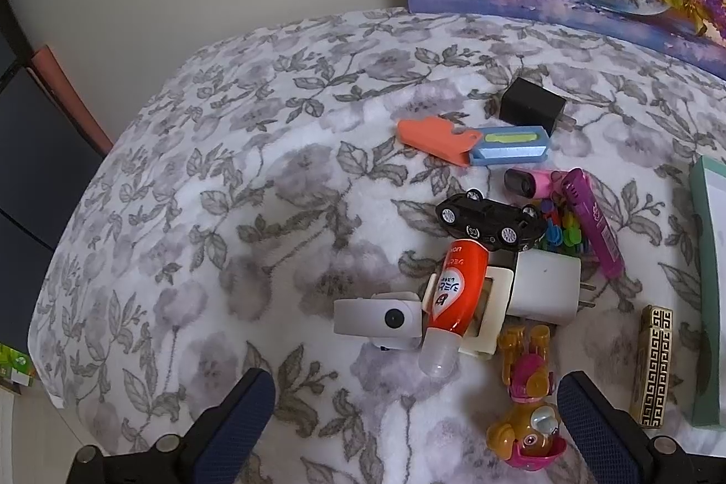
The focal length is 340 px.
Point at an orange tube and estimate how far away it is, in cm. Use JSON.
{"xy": [457, 292], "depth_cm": 17.6}
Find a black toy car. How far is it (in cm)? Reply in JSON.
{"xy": [494, 224], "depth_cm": 20.4}
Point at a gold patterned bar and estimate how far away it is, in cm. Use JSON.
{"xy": [654, 337], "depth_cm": 17.6}
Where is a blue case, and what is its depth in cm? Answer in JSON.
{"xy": [504, 145], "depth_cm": 25.1}
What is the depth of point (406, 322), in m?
0.165
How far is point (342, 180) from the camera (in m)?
0.276
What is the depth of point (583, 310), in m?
0.206
